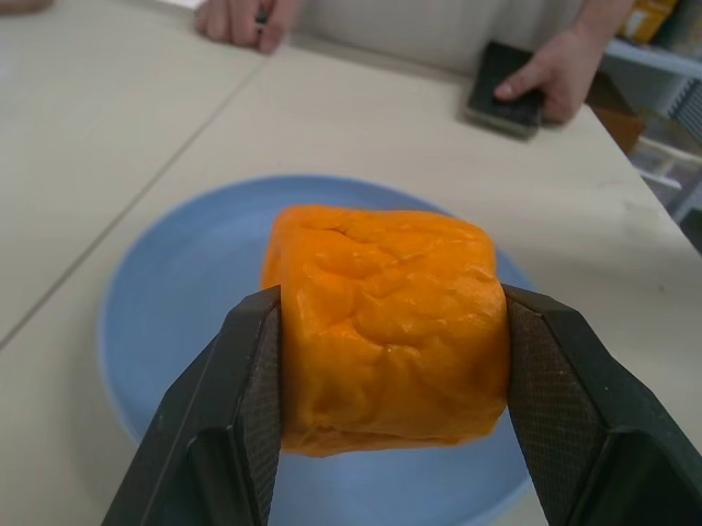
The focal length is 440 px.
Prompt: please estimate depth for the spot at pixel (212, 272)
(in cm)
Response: 21.0 cm

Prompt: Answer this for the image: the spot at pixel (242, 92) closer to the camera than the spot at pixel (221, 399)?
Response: no

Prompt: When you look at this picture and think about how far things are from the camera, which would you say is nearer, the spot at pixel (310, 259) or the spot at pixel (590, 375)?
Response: the spot at pixel (590, 375)

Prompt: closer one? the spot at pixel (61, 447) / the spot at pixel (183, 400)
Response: the spot at pixel (183, 400)

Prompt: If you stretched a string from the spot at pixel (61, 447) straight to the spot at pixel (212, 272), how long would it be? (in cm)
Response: 9.5 cm

